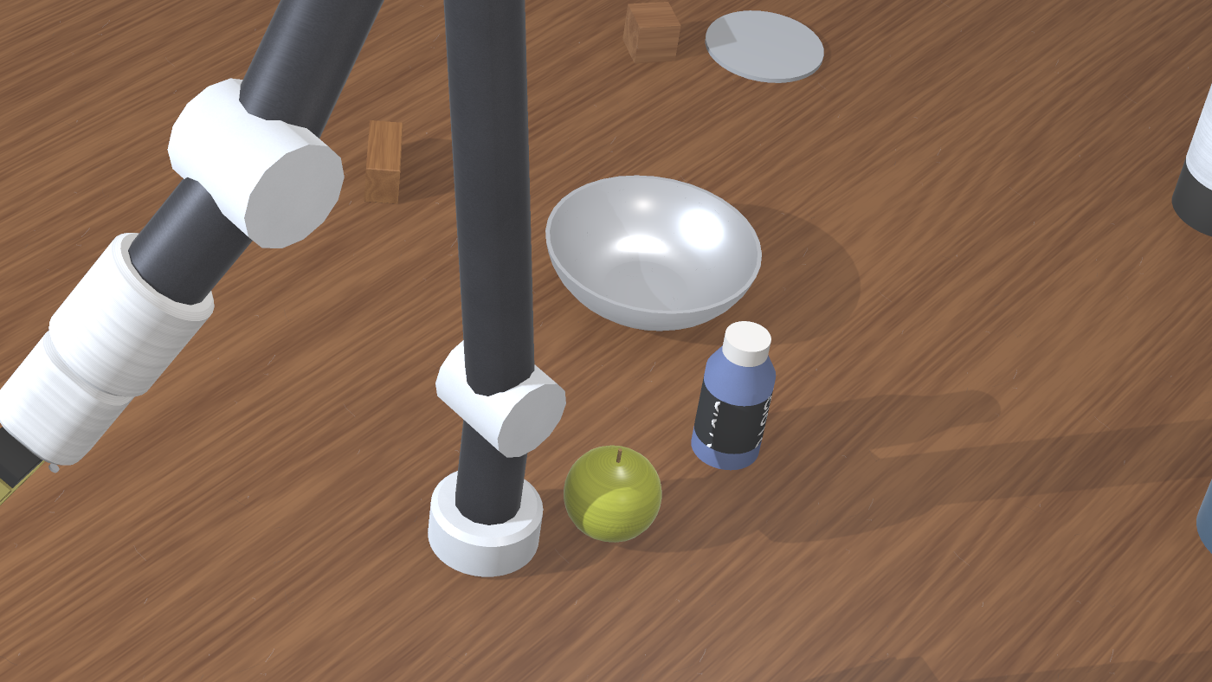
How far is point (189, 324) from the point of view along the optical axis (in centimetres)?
105.7

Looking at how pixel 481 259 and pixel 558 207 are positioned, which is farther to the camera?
pixel 558 207

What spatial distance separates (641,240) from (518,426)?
1.206ft

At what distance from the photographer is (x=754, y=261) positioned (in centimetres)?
166.4

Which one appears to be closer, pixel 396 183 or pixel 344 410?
pixel 344 410

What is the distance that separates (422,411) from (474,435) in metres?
0.170

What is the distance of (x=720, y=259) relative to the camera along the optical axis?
170.1cm

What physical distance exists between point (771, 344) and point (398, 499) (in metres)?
0.313

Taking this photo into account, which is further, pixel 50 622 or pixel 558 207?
pixel 558 207

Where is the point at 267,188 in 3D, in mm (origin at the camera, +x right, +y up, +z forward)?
(-146, 66, 1009)

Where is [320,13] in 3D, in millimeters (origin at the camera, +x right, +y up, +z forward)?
(-125, 143, 1026)

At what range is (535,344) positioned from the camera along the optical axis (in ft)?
5.359

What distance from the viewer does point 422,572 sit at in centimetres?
146.0

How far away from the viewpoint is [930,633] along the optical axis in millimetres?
1473

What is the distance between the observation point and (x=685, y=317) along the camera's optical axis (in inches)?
63.38

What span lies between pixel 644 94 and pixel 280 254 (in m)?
0.358

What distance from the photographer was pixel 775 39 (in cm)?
195.1
